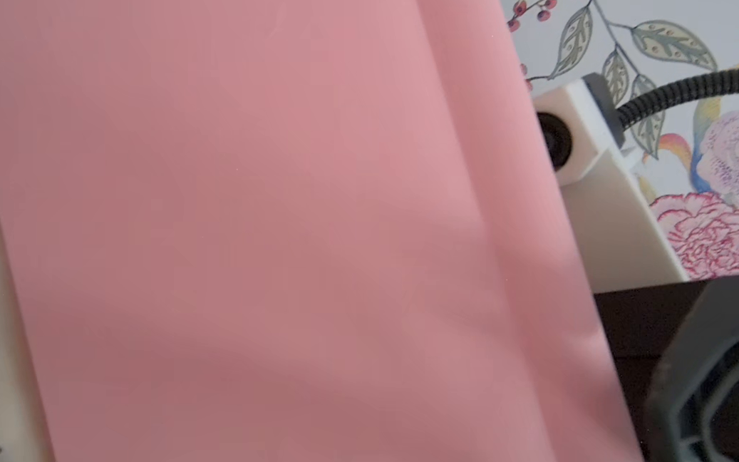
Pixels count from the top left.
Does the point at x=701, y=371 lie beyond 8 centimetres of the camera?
yep
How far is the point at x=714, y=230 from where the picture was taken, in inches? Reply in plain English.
Looking through the camera, the point at x=714, y=230 is about 24.1 inches away.
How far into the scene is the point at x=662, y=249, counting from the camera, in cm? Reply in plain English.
In camera coordinates, the point at x=662, y=249 has a depth of 17.5 centimetres.
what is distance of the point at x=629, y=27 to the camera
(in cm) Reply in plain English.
Seen from the camera, the point at x=629, y=27 lies at a depth of 58.5 centimetres.
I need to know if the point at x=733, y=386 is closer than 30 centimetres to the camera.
yep
